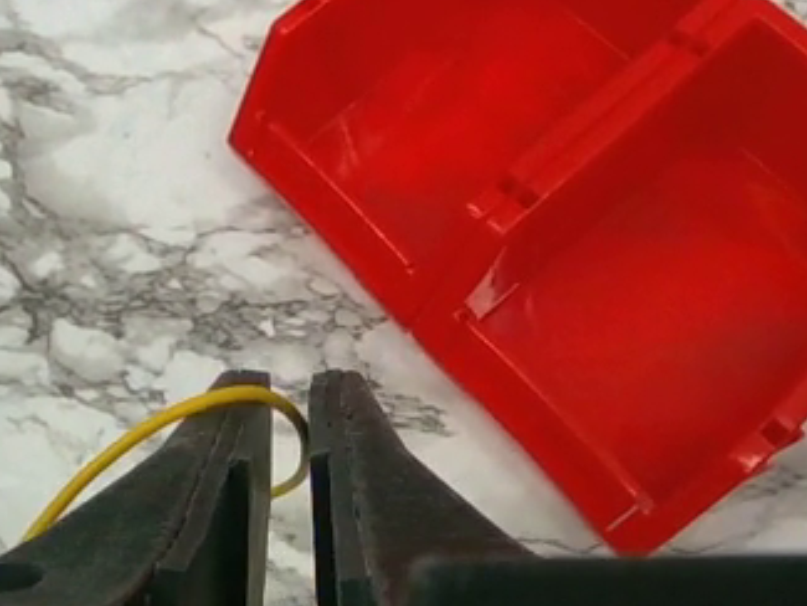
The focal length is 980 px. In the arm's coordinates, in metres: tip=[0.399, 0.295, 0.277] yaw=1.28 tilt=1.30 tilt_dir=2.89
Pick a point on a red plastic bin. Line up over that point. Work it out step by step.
Red plastic bin: pixel (641, 212)
Where the gripper would land: (414, 590)
Gap right in the picture ≈ 0.106 m
Gap up in the picture ≈ 0.152 m
Picture right, in the arm's axes = (cos(yaw), sin(yaw)) = (cos(1.28), sin(1.28)) = (0.287, 0.958)
Picture up, in the arm's axes = (-sin(yaw), cos(yaw)) = (-0.958, 0.287)
Move = gap right × picture right + gap up × picture up = 0.106 × (0.287, 0.958) + 0.152 × (-0.958, 0.287) = (-0.115, 0.145) m
New position = tip + move = (0.399, 0.295) + (-0.115, 0.145) = (0.284, 0.440) m
Length of the move = √((-0.115)² + 0.145²) = 0.185 m
Lined up to begin with (within 0.02 m)? 0.185 ≥ 0.02, so no
